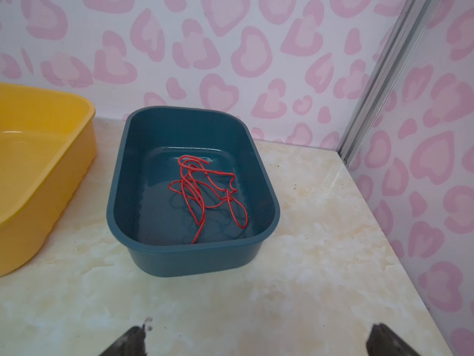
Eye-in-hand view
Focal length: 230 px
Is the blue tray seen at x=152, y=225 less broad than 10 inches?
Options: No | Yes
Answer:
Yes
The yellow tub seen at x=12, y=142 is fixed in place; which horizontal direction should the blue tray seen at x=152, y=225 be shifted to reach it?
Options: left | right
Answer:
left
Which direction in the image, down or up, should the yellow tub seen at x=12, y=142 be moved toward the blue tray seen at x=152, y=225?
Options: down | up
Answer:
down
